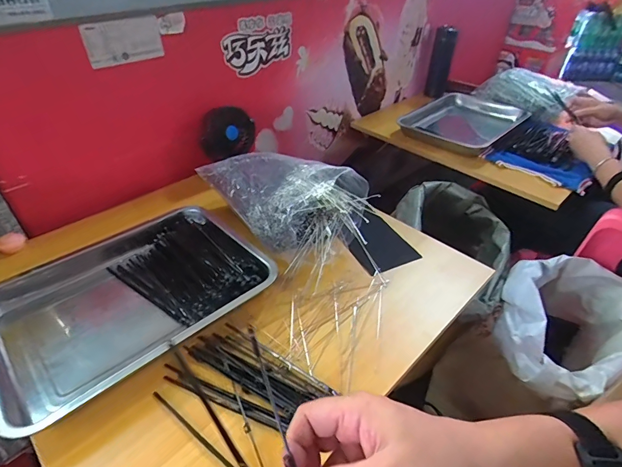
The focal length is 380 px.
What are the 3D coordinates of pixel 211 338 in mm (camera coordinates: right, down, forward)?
(-129, 136, 488)

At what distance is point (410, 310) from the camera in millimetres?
639

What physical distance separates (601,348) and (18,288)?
3.515ft

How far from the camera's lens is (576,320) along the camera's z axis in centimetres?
91.4

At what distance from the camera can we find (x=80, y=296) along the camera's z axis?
0.55 metres

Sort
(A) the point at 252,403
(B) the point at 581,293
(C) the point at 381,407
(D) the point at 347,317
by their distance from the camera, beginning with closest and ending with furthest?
(C) the point at 381,407 → (A) the point at 252,403 → (D) the point at 347,317 → (B) the point at 581,293

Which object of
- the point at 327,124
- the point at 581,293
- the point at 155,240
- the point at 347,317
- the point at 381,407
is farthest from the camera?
the point at 327,124

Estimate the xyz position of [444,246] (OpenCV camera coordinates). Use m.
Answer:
(0.224, 0.023, 0.632)

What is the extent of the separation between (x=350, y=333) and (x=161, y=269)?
0.30 metres

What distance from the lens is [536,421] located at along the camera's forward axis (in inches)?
10.35

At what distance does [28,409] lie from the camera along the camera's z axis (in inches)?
15.89

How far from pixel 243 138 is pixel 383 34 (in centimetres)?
55.4

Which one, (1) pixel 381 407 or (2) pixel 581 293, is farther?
(2) pixel 581 293

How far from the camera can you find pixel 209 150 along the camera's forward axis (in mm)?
762

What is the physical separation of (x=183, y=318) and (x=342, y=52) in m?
0.79

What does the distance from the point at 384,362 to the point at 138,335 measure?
1.310 ft

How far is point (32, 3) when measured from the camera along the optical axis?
51.4cm

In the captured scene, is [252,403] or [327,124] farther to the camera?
[327,124]

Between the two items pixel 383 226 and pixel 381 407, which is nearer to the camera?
pixel 381 407

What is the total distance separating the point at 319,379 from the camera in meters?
0.44

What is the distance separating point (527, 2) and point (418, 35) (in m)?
0.79

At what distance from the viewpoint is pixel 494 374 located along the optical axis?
73.4 centimetres

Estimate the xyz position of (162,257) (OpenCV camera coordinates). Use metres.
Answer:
(-0.231, 0.037, 0.584)
